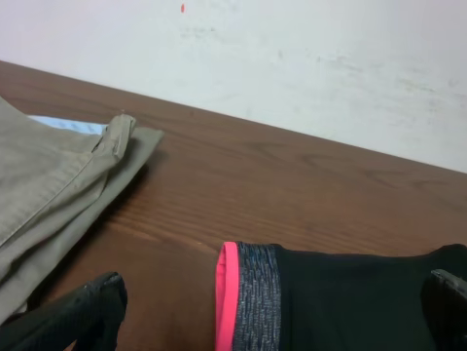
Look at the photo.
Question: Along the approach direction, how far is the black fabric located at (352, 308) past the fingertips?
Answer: Around 13.1 centimeters

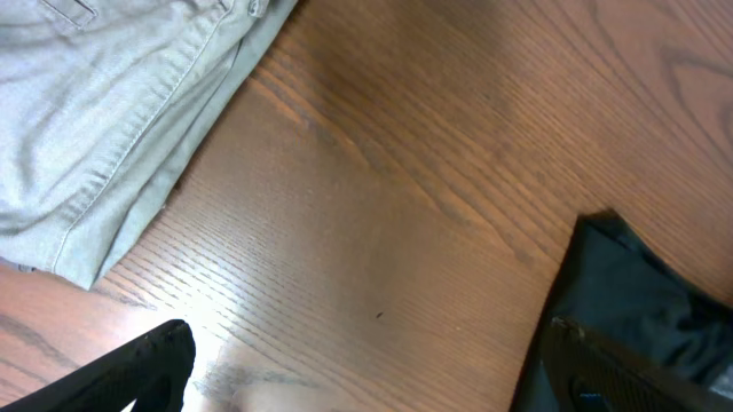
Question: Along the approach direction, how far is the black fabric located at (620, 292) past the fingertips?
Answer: Around 22.7 centimeters

